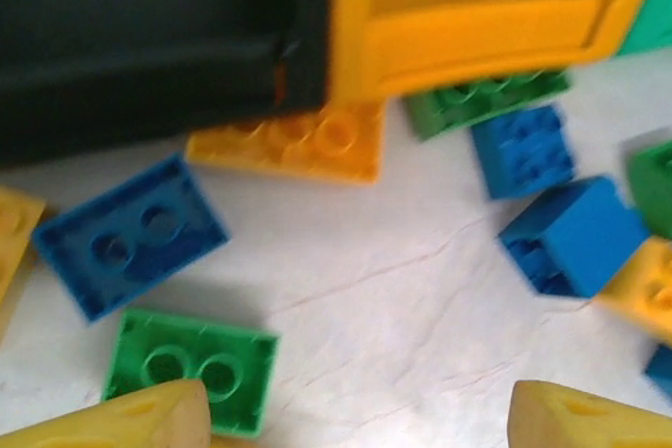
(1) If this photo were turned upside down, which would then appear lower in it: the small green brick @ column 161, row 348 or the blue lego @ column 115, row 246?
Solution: the blue lego
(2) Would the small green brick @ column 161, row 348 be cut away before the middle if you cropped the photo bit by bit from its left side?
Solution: yes
